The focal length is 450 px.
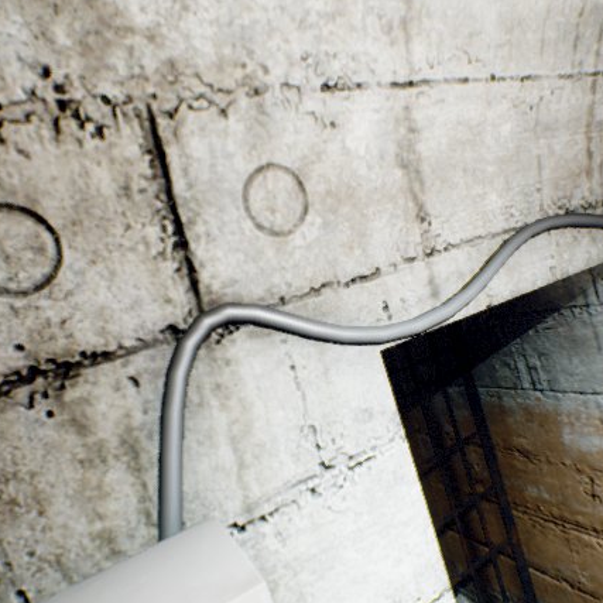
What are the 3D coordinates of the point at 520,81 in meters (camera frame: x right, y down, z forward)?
(0.48, -0.47, 0.99)

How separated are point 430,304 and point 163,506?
62cm

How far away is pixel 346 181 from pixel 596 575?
6.93 feet

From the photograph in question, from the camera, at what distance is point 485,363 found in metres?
2.11

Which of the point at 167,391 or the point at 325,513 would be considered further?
the point at 325,513

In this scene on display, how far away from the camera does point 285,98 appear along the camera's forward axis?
0.75 metres

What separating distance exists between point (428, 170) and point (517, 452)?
1700 mm

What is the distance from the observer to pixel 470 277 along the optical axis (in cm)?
99

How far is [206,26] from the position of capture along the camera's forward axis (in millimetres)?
677

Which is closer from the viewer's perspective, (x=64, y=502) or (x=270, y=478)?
(x=64, y=502)

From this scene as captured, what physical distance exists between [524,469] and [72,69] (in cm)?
225

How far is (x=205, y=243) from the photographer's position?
2.40ft

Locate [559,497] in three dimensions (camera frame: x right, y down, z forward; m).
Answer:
(1.16, 0.89, 1.90)

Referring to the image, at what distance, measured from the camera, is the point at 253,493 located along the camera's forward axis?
0.74 m

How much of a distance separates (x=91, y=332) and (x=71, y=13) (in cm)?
40

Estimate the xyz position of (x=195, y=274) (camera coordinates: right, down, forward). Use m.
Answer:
(-0.16, -0.04, 0.73)

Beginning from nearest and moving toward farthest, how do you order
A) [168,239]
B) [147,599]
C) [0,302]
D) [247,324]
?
[147,599] → [0,302] → [168,239] → [247,324]

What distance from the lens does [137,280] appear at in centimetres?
69

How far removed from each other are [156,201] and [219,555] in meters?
0.50

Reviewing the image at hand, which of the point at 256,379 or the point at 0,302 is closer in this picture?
the point at 0,302

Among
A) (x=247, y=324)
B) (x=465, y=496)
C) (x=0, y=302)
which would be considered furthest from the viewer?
(x=465, y=496)

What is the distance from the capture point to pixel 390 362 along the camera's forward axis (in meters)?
2.83

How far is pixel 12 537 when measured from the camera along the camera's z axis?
0.61m
